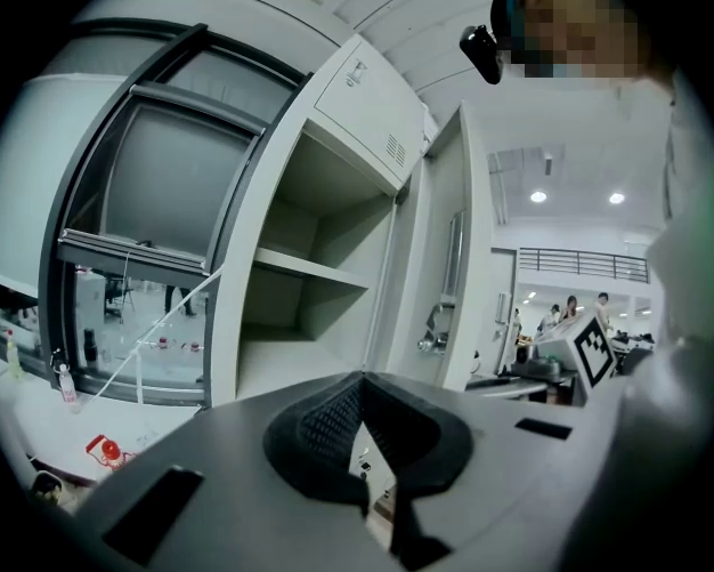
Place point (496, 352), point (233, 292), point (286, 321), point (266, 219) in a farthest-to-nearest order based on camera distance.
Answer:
point (286, 321), point (266, 219), point (496, 352), point (233, 292)

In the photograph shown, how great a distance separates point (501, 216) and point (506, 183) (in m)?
1.810

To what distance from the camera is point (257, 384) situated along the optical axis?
23.3 centimetres

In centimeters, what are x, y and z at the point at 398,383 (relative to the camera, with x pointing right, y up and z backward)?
(2.4, -5.5, -8.9)

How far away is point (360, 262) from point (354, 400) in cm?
38.8

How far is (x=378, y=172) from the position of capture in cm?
31.2

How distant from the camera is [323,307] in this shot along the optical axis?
21.07 inches

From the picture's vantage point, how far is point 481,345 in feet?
1.517

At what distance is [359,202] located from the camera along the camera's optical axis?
0.461m

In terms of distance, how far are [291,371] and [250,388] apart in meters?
0.101

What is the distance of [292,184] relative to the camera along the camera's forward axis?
426 mm

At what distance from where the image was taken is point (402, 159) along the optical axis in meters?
0.361

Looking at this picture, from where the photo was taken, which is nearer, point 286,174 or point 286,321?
point 286,174

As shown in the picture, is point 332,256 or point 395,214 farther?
point 332,256

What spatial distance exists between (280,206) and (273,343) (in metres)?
0.469

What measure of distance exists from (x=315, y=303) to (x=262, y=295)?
0.198 metres

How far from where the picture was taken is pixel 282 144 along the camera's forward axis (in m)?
0.185

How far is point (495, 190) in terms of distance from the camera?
4261mm

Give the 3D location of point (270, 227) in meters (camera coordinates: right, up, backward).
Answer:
(-0.306, 0.207, -0.561)

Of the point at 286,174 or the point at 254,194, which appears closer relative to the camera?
the point at 254,194

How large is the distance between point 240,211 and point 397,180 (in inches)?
13.05

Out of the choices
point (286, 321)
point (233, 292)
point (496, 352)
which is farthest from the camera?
point (286, 321)

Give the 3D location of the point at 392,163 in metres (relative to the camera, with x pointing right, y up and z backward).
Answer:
(0.080, 0.277, -0.338)
